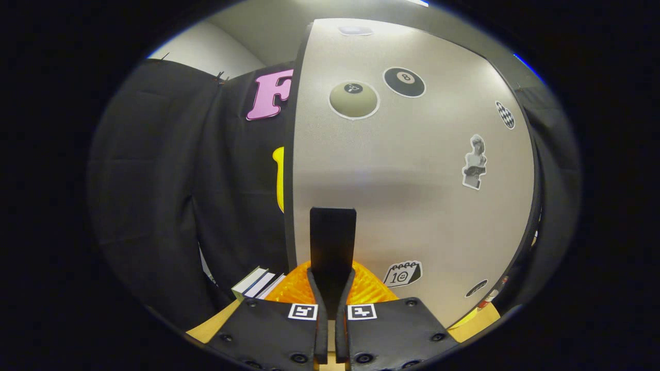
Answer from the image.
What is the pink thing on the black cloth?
A letter F
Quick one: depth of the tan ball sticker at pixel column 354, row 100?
The camera is 5.8 inches from the tan ball sticker at pixel column 354, row 100.
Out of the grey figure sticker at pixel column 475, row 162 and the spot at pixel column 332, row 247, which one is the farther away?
The grey figure sticker is further.
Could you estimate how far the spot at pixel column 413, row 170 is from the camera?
Around 6.0 inches.
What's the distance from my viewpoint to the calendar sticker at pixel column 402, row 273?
About 6.6 inches from the camera.
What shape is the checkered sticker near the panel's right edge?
Oval
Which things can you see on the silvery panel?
Several stickers, including two balls, a figure and a calendar
